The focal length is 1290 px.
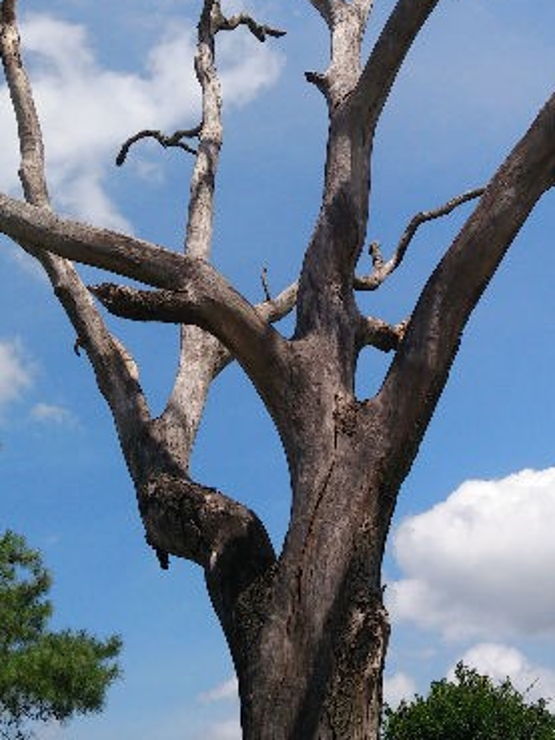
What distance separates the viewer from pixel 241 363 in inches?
248

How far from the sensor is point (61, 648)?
15982 millimetres

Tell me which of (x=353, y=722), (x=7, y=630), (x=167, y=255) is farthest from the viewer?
(x=7, y=630)

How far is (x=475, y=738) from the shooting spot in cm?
1730

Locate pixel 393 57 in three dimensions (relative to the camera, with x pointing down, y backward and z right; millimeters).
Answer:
(-1602, -6557, 596)

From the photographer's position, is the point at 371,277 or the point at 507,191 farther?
the point at 371,277

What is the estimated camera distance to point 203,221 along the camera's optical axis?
27.8 ft

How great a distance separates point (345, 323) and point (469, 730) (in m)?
12.3

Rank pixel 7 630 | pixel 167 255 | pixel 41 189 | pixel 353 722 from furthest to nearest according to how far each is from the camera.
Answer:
1. pixel 7 630
2. pixel 41 189
3. pixel 167 255
4. pixel 353 722

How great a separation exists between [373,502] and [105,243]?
185cm

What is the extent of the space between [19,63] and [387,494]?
4.18m

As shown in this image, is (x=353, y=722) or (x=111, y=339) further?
(x=111, y=339)

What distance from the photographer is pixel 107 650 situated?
53.7ft

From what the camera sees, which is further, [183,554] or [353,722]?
[183,554]

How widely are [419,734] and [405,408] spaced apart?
1273cm

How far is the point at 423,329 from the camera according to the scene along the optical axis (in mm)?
5845

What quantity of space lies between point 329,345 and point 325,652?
158 cm

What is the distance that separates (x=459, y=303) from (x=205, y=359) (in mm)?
2183

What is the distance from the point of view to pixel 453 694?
17.8 meters

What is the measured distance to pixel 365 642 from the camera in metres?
5.43

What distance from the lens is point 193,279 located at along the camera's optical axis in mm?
6137

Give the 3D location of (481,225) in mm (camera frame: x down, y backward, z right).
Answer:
(-661, -5876, 936)

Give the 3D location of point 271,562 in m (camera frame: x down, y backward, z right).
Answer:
(0.87, -5.87, -0.03)
